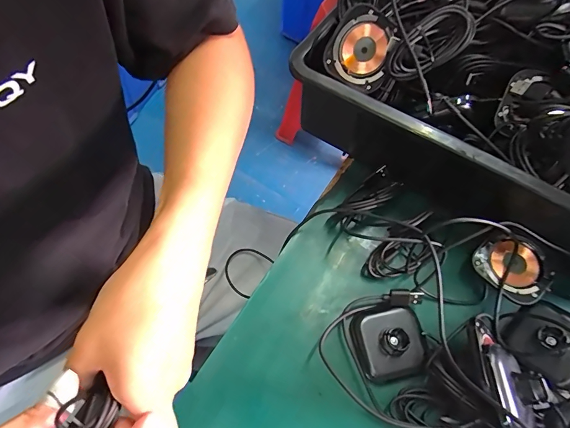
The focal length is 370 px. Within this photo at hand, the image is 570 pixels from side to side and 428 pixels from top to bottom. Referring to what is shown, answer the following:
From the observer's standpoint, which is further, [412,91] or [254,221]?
[254,221]

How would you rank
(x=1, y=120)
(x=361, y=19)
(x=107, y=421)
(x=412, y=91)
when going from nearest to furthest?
(x=107, y=421)
(x=1, y=120)
(x=361, y=19)
(x=412, y=91)

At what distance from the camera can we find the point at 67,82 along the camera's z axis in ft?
0.865

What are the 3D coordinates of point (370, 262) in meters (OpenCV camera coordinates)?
(0.077, 0.044, 0.337)

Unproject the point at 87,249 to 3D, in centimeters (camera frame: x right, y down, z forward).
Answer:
(-19.3, 3.4, 36.2)

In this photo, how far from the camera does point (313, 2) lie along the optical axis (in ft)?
4.204

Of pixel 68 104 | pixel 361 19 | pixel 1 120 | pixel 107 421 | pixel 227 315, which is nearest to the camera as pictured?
pixel 107 421

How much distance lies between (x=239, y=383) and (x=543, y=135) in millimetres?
314

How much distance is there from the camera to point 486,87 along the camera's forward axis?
34.1cm

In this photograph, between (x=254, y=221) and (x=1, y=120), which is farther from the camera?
(x=254, y=221)

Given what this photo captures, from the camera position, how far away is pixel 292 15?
139.2 centimetres

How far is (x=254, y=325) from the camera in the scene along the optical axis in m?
0.325

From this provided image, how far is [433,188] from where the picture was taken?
361mm

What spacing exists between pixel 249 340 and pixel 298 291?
60mm

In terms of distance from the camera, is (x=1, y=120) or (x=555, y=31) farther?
(x=555, y=31)

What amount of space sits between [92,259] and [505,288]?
1.259 feet

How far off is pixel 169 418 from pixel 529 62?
1.261 ft

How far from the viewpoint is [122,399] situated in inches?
8.13

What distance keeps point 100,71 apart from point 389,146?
0.829ft

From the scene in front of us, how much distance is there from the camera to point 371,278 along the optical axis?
346 millimetres

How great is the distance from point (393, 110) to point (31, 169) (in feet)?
0.954

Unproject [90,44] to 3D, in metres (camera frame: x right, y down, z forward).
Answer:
(-0.134, -0.117, 0.256)

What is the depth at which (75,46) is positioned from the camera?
24.9cm
